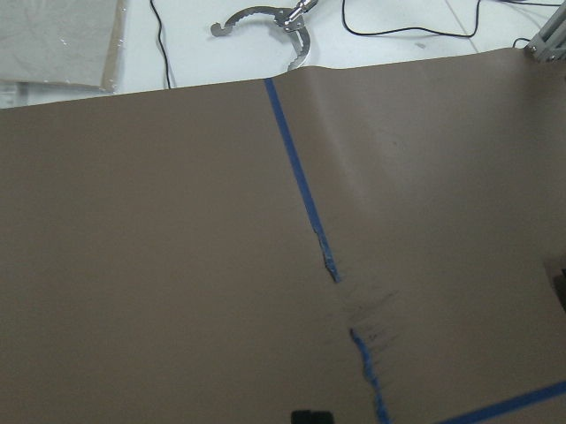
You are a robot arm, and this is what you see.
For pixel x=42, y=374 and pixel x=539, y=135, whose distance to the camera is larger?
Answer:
pixel x=539, y=135
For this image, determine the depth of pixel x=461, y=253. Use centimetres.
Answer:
roughly 42.2 cm
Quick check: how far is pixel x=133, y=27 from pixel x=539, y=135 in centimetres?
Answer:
roughly 58.9 cm
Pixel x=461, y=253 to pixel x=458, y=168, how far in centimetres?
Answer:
roughly 10.5 cm
